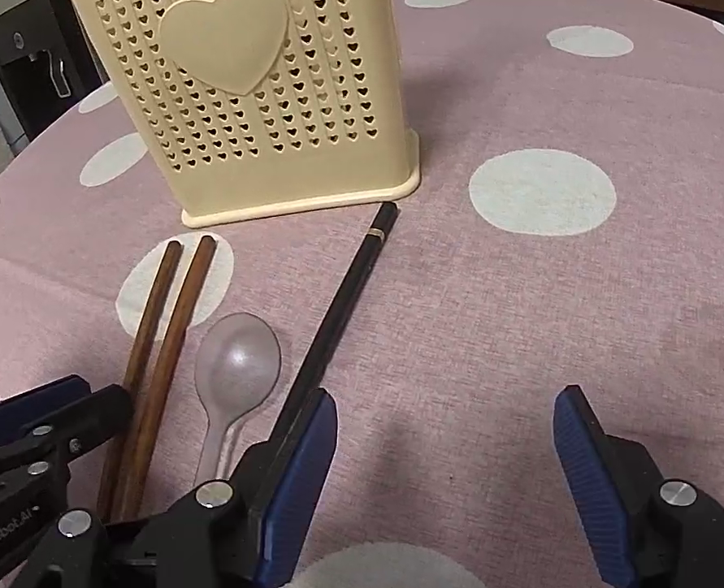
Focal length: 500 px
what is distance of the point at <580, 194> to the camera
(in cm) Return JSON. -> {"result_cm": 21.4}
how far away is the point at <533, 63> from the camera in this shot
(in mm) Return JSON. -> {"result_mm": 309}
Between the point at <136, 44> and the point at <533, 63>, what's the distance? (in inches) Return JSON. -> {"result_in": 10.2}
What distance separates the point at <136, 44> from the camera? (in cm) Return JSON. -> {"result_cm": 18.0}
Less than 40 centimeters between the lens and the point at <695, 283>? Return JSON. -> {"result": true}
